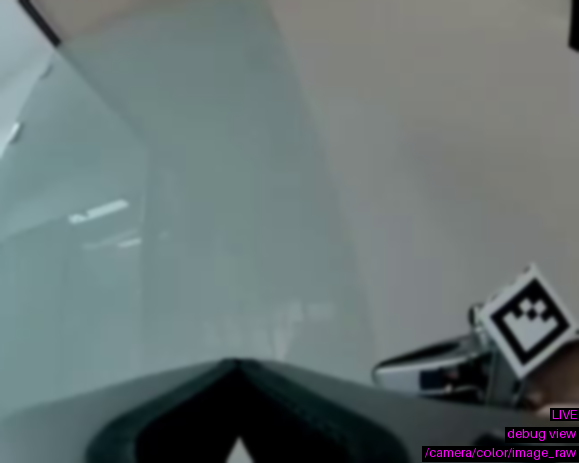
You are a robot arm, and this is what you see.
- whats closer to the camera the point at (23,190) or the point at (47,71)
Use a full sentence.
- Of the point at (23,190) and the point at (47,71), the lower depth value goes to the point at (23,190).
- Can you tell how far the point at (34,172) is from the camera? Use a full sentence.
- The z-distance from the camera to the point at (34,172) is 537 mm.
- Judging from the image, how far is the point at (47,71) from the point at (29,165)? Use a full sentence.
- The distance separating the point at (47,71) and the point at (29,165) is roughly 531 mm.
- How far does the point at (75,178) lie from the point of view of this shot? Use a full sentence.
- Seen from the camera, the point at (75,178) lies at a depth of 542 mm.
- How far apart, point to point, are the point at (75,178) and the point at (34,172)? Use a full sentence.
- distance from the point at (75,178) to the point at (34,172) is roughly 171 mm
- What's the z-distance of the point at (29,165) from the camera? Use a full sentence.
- The scene depth at the point at (29,165) is 545 mm.
